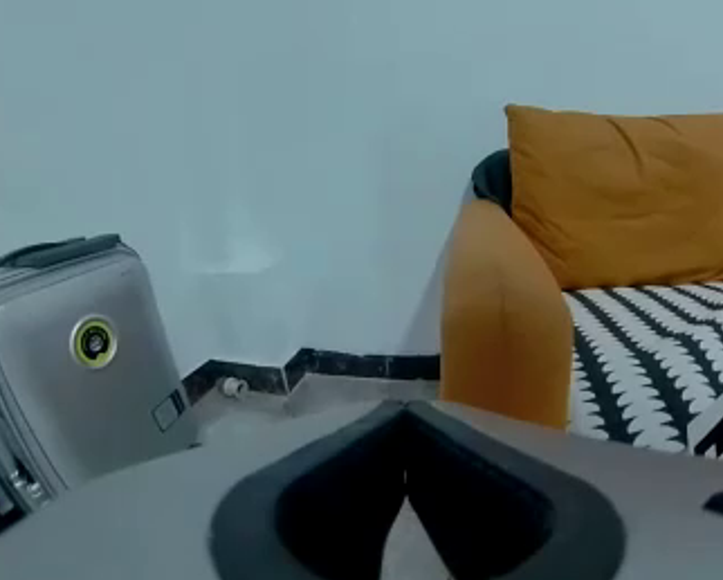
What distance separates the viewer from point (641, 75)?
52.2cm

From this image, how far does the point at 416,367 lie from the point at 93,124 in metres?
0.98

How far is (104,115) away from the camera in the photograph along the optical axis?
637mm

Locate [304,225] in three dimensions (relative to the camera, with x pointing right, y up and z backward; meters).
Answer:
(-0.142, 0.155, -0.824)

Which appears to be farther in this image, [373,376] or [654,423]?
[373,376]

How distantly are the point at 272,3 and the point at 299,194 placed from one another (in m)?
0.50

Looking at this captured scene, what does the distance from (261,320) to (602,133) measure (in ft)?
2.96

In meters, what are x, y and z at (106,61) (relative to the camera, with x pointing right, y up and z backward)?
(-0.621, 0.510, -0.602)

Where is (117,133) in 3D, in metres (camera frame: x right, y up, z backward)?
(-0.596, 0.353, -0.680)

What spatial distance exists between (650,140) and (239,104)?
0.91 m

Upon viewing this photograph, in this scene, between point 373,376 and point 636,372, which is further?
point 373,376

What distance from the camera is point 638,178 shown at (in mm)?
448

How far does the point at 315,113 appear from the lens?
2.392 feet

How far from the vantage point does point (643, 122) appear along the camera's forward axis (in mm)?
439

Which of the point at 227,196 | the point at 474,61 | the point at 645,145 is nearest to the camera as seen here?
the point at 645,145

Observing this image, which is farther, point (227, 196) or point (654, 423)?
point (227, 196)

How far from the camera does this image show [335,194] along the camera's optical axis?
0.78 m

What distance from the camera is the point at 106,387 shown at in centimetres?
44.1

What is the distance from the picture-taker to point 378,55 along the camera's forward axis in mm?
654

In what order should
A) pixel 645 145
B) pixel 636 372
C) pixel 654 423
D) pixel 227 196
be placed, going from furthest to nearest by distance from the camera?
pixel 227 196, pixel 645 145, pixel 636 372, pixel 654 423

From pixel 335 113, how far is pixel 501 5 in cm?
45.8

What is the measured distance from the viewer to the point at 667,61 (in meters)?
0.49

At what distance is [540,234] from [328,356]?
0.63 m
